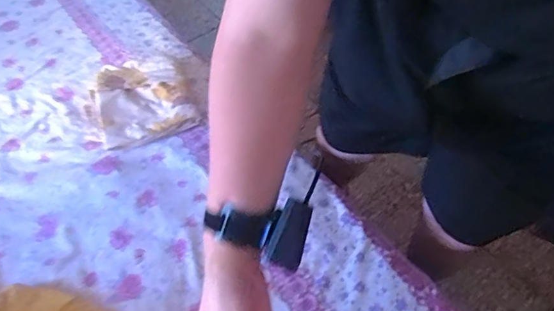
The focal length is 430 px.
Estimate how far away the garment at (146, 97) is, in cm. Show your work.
Edges: (86, 107), (205, 106)
Physical size ≈ 25.3 cm
Size in pixels = √((205 − 86)² + (107 − 106)²) = 119 px
Distance = focal length × physical size ÷ size in pixels = 430 × 25.3 ÷ 119 = 91.4 cm
